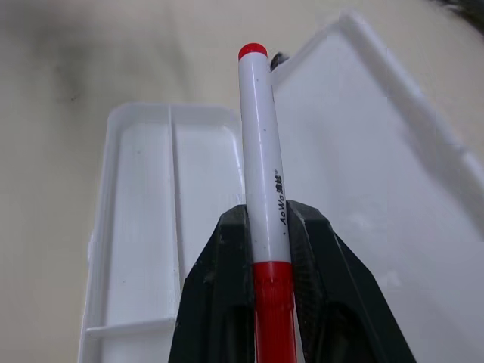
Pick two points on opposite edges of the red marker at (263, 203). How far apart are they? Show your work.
True size ≈ 1.2 cm
Edges: (247, 204), (285, 202)
Apparent size = √((285 - 247)² + (204 - 202)²) = 38 px
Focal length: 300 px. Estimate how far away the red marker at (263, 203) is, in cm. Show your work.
Distance from the camera = focal length · true size / apparent size = 300 · 1.2 / 38 = 9.5 cm
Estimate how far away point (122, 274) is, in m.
0.147
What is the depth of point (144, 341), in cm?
13.3
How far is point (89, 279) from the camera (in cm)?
14.3
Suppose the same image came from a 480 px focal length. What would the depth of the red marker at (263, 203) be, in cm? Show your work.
Distance from the camera = focal length · true size / apparent size = 480 · 1.2 / 38 = 15.2 cm
